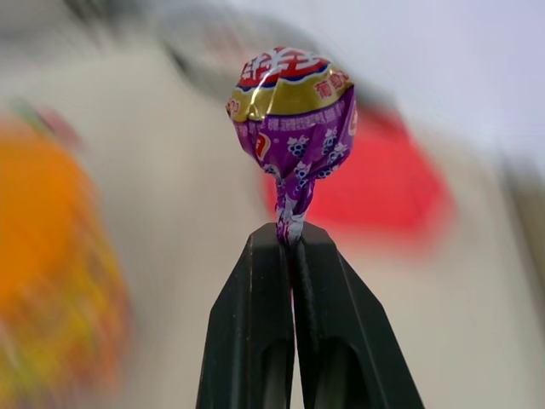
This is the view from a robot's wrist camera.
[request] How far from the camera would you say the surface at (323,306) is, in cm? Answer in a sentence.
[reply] It's about 6.3 centimeters away.
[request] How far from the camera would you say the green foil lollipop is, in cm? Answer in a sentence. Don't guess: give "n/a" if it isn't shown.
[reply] n/a
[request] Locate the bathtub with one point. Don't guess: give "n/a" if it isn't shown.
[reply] n/a
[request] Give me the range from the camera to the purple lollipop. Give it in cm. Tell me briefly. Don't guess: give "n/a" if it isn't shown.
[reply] Maybe 7.4 centimeters.
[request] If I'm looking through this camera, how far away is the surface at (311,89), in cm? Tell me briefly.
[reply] Estimated at 7.5 centimeters.
